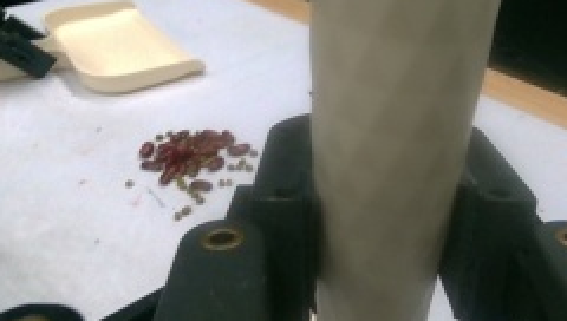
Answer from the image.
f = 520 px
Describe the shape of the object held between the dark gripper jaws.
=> It is a long, rounded cylinder.
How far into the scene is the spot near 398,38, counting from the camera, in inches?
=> roughly 2.4 inches
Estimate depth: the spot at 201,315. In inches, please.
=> roughly 2.3 inches
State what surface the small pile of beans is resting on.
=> The pile of beans is on a white tabletop.
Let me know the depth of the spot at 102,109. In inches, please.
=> roughly 16.7 inches
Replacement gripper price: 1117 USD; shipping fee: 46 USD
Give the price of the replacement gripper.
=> The replacement gripper costs 1117 USD.
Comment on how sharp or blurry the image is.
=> The image is somewhat soft and blurry, with little fine detail.
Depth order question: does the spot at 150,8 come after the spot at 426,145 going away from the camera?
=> yep
